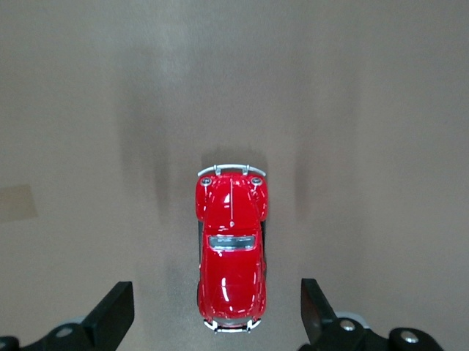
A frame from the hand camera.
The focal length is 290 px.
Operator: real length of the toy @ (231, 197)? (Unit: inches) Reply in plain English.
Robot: It's 4 in long.
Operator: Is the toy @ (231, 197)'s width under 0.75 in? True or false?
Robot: False
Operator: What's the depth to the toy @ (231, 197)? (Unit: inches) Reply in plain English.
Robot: It's about 6 in away.
